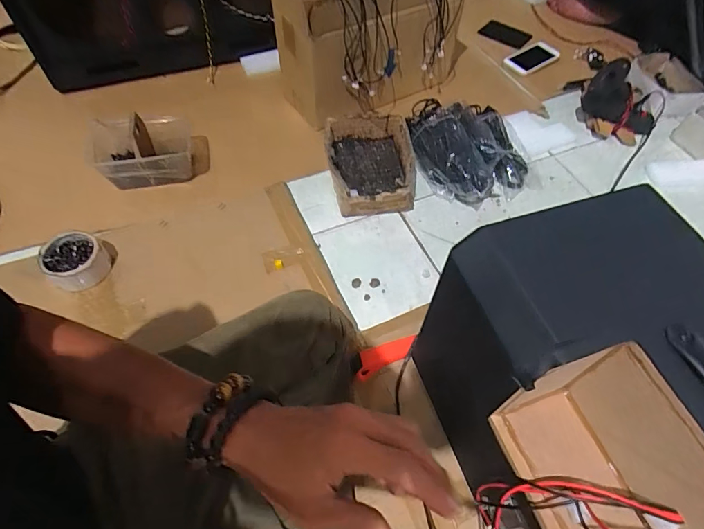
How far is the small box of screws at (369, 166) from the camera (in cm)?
86.8
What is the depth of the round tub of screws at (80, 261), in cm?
69.4
